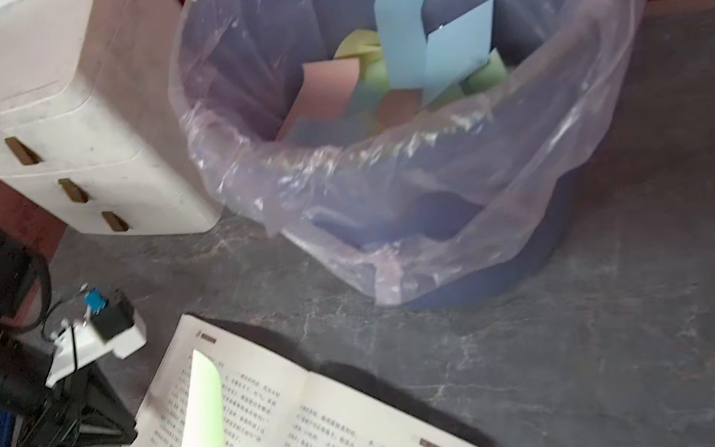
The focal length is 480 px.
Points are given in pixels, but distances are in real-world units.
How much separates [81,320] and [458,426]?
33.4 cm

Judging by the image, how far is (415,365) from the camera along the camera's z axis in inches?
17.83

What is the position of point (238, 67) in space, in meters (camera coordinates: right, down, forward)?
(-0.087, -0.104, 0.346)

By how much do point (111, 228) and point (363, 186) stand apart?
527 mm

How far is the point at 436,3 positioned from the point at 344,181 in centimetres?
25.7

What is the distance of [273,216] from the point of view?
25.1 centimetres

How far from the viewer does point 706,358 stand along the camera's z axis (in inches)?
16.07

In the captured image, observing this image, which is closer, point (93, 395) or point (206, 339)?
point (93, 395)

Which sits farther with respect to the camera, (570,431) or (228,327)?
(228,327)

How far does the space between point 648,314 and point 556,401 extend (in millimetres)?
89

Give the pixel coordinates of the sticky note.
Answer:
[200, 441]

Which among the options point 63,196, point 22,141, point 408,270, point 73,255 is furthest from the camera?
point 73,255

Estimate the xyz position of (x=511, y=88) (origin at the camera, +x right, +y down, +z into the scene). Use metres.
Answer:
(0.055, -0.048, 0.217)

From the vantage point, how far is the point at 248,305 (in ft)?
1.731

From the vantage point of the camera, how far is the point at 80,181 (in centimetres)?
51.8

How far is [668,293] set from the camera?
433 mm

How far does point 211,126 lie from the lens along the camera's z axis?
25.9 cm

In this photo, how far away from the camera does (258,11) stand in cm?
36.2
